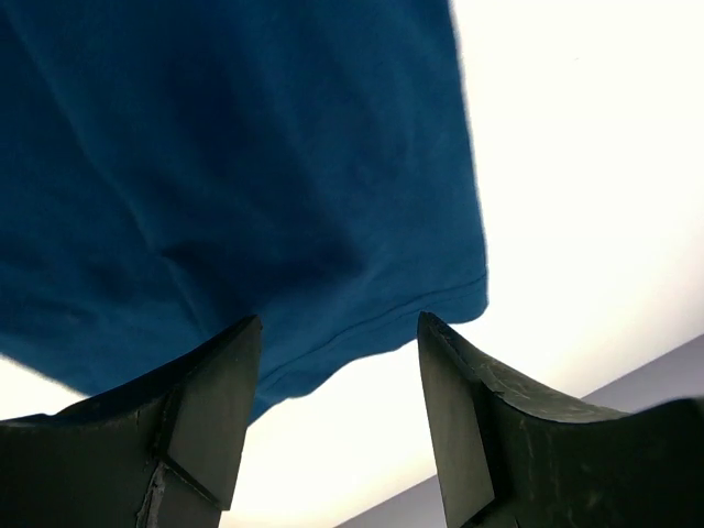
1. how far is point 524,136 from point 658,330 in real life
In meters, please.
My estimate is 0.352m.
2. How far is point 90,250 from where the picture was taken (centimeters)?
13.7cm, roughly.
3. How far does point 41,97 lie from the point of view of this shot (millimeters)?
That's 103mm.
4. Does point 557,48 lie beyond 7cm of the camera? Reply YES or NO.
YES
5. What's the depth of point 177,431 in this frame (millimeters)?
Somewhere near 79mm.
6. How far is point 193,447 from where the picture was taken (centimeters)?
8.7cm or so.
